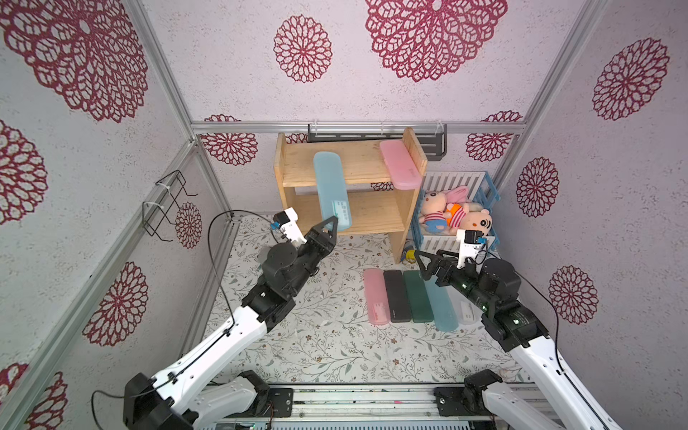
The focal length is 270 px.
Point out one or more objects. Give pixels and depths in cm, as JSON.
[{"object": "dark grey pencil case", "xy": [400, 307], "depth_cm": 93.2}, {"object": "pink rabbit plush doll", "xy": [434, 204], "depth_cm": 107.0}]
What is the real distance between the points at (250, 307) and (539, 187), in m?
1.007
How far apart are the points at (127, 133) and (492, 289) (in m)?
0.946
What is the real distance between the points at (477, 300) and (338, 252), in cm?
61.7
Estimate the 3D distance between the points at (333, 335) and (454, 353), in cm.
39.0
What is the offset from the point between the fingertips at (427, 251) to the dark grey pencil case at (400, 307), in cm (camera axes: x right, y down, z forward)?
-2.5, 20.8, 22.5
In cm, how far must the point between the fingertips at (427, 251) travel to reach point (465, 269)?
11.8
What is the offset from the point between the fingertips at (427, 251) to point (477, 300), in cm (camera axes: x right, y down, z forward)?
6.3, 9.6, -13.8
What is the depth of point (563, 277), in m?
0.826
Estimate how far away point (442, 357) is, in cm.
83.8
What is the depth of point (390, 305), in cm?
93.2
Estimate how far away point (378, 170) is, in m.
0.739
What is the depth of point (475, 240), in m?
0.590
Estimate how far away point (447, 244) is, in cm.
105.0
